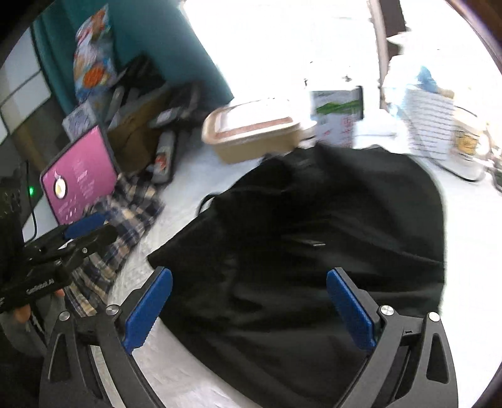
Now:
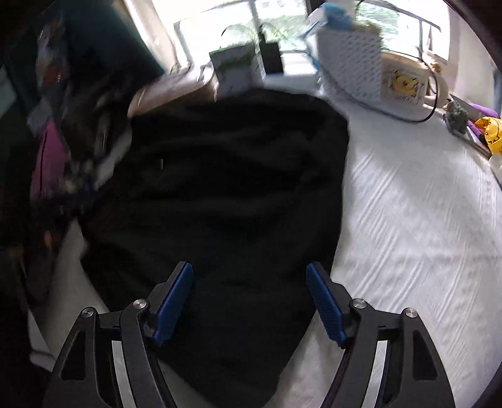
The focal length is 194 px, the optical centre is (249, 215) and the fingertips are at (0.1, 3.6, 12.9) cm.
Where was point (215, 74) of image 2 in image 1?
[314, 116]
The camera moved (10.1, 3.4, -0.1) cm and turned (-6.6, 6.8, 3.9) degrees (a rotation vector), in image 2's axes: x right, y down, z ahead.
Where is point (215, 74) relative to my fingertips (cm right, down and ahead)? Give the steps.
In image 1: (314, 116)
Lens distortion: too large to triangulate
Depth by eye ~ 22.2 cm
Right of the camera ~ -4.8 cm
Down from the camera ~ -20.2 cm
Offset = (right, down, depth) - fingertips = (-4.8, -20.2, 22.2) - (0.1, 3.6, 12.9) = (-4.9, -23.8, 9.3) cm
Is that point where the fingertips would close? no
